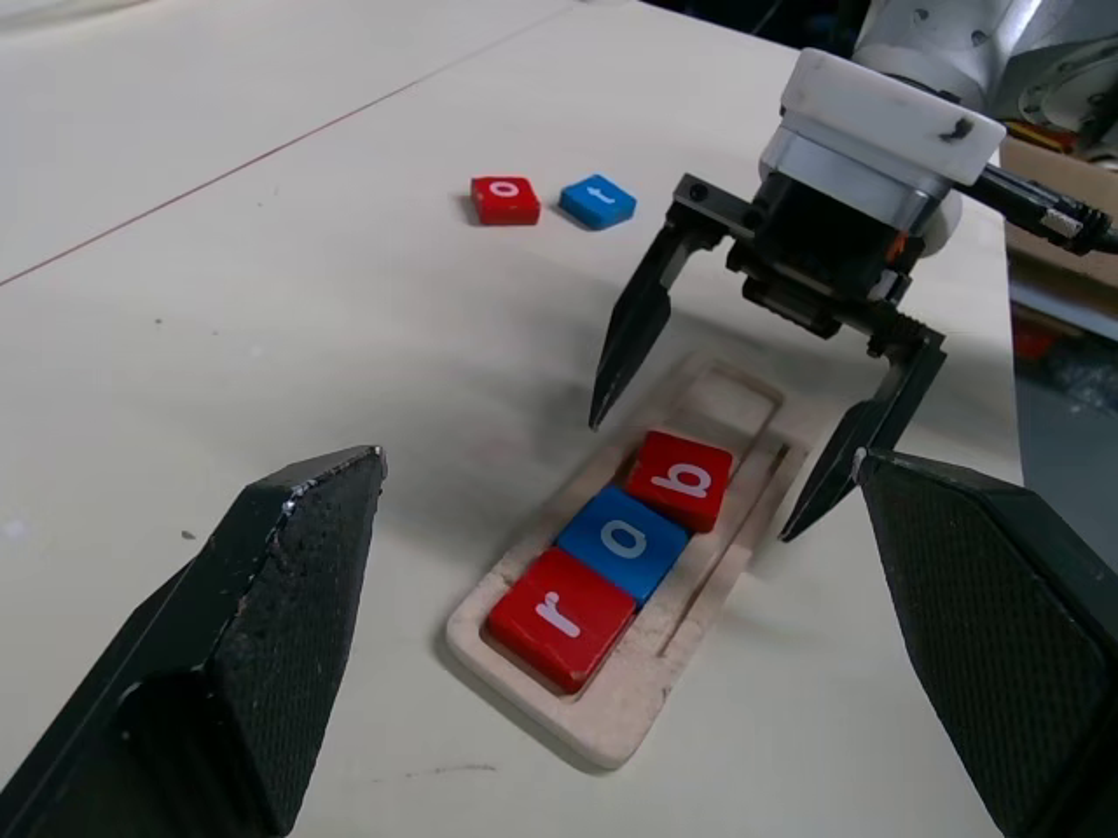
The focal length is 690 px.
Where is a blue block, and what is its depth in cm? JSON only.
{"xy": [615, 536], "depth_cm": 22.5}
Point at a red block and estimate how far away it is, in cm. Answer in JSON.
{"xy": [561, 618], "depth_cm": 20.1}
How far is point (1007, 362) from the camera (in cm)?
35.4
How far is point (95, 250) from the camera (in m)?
0.30
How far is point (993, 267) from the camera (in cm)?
42.7
